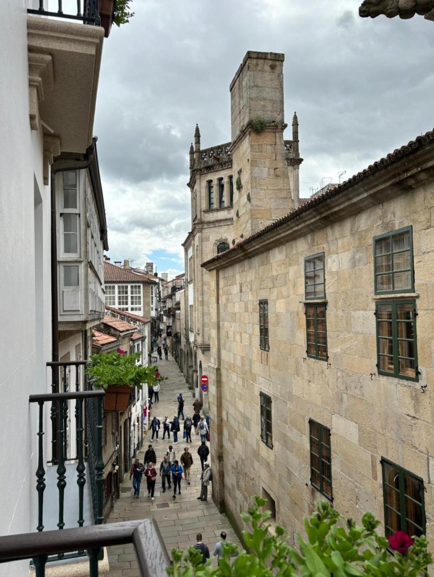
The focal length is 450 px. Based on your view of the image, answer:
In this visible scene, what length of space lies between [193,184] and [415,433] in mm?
28759

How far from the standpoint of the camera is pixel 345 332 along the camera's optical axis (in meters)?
7.43

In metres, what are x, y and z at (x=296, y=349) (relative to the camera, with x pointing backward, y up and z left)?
(-9.41, -1.29, -1.68)

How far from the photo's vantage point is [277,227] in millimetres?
9664

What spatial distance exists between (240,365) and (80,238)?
650cm

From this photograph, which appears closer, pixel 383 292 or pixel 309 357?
pixel 383 292

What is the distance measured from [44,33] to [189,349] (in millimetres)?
37610

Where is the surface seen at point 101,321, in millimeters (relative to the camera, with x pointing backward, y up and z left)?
(-15438, -1136, 4016)

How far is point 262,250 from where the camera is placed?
36.9ft

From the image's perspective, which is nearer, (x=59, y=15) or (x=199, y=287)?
(x=59, y=15)

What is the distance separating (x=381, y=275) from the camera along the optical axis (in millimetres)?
6445

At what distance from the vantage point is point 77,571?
3.36m

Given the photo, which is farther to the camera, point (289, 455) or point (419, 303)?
point (289, 455)

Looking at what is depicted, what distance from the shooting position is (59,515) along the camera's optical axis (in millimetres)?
3674

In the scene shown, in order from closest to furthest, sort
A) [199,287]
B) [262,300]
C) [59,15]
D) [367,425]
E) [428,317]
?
[59,15] < [428,317] < [367,425] < [262,300] < [199,287]

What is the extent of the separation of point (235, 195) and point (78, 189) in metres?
8.15

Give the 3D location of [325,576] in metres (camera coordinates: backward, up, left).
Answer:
(-1.27, -0.82, -0.31)

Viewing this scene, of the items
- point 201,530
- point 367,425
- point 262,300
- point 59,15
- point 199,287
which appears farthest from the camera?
point 199,287

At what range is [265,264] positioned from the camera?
36.7 ft

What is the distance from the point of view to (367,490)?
682 centimetres

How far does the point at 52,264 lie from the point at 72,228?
9.82 ft

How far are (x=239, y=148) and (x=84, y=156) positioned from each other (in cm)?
880

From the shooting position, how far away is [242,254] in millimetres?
12555
